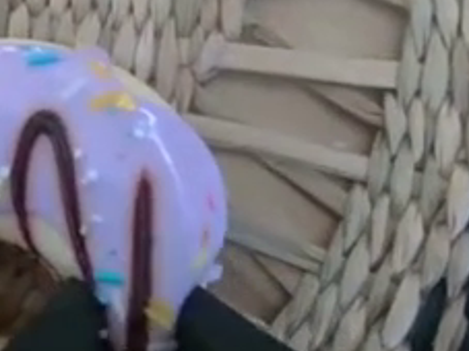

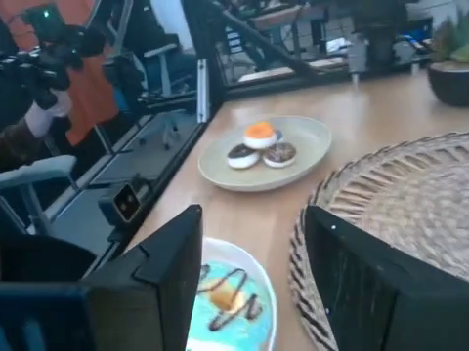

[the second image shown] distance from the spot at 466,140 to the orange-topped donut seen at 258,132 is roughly 258 mm
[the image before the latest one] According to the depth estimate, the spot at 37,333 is 79 mm from the camera.
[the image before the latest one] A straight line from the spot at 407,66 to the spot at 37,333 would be 80 mm long.
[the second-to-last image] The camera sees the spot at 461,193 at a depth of 123 mm.
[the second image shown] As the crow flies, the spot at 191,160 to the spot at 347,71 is 385 mm.
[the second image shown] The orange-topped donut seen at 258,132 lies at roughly 462 mm from the camera.
